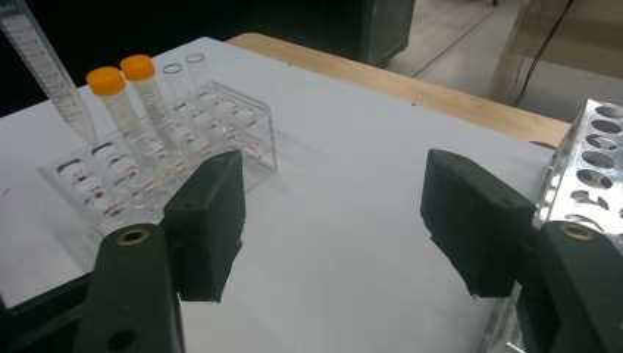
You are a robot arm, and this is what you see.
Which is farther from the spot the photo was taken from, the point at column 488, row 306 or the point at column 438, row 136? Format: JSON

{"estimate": "point at column 438, row 136"}

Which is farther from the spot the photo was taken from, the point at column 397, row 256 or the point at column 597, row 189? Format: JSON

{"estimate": "point at column 397, row 256"}

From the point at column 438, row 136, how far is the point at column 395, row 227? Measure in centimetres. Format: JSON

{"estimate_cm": 14}

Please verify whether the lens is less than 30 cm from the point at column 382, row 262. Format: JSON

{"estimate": true}

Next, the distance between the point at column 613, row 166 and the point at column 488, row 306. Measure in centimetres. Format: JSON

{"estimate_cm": 12}

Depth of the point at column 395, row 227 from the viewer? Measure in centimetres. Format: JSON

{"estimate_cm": 26}

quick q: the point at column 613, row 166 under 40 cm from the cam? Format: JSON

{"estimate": true}

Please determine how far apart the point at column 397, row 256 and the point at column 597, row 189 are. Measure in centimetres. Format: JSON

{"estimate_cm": 13}

